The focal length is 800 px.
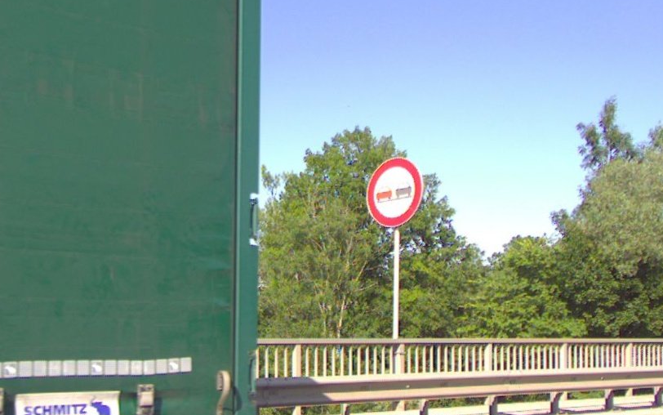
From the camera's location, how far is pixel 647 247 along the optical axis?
42262mm

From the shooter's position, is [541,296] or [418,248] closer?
[541,296]

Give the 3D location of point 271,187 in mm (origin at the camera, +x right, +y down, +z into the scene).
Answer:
(-249, -78, 3301)

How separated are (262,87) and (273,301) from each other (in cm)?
82

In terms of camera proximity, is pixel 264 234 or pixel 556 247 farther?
pixel 556 247

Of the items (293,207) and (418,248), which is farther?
(418,248)

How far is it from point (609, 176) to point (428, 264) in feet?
72.2

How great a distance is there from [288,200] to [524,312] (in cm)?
4272

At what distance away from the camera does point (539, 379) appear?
37.7 ft

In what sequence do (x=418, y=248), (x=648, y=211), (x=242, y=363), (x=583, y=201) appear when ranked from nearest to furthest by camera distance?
(x=242, y=363), (x=648, y=211), (x=583, y=201), (x=418, y=248)

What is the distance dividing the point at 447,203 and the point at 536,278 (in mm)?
24308

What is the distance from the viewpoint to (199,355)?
3.02 metres

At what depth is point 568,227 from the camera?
1797 inches

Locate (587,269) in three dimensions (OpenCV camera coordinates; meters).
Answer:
(12.29, 3.16, 43.15)

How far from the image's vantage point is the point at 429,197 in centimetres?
6833

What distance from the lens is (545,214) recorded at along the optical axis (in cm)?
5609

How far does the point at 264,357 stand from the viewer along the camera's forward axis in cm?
311

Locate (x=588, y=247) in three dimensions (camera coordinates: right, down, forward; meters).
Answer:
(12.60, 2.13, 44.30)

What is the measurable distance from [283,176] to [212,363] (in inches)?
31.3

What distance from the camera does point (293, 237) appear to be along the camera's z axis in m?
3.35

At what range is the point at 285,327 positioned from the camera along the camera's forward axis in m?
3.28

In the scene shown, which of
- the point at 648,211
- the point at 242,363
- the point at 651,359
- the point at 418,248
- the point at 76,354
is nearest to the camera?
the point at 76,354

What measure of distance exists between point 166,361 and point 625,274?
143 feet
